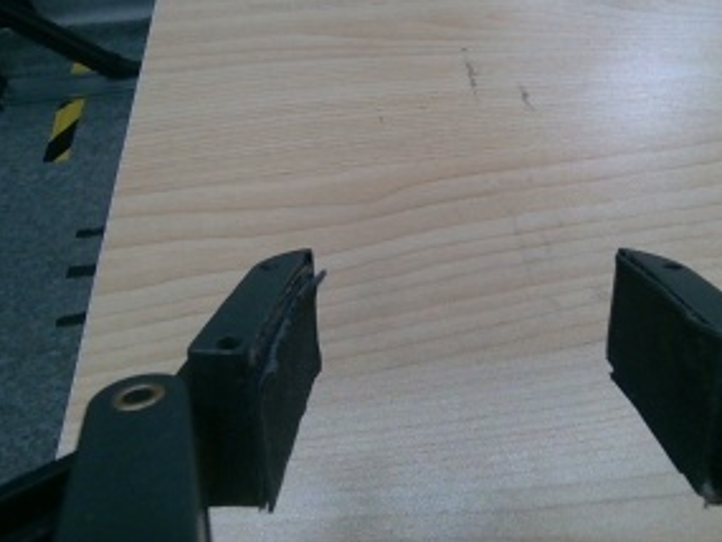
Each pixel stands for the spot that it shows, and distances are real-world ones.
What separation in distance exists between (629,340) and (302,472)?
0.316ft

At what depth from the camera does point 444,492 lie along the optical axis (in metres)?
0.145

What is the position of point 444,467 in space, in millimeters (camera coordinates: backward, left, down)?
(-149, -23, 53)

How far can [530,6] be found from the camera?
0.882 ft

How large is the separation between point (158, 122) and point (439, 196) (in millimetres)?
126

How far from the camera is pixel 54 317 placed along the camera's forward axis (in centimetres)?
92.7

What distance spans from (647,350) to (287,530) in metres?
0.103

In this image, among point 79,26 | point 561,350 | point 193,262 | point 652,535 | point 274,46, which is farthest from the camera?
point 79,26

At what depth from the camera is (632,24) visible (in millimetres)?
255

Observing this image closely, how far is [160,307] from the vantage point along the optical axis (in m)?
0.187

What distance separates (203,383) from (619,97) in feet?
0.724

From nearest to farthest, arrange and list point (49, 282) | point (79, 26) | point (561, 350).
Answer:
point (561, 350) < point (49, 282) < point (79, 26)

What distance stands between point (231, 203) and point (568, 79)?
0.154 meters

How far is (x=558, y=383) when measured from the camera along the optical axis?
0.520 ft

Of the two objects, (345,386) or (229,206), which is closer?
(345,386)

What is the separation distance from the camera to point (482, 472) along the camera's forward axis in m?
0.147

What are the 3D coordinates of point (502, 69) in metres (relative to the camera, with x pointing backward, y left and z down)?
(-0.242, -0.064, -0.091)

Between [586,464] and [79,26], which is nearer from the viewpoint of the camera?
[586,464]

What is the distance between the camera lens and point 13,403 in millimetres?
850

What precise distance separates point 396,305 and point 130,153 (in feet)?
0.436

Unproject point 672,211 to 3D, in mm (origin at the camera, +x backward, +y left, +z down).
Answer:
(-189, -113, -22)

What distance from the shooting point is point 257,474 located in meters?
0.077
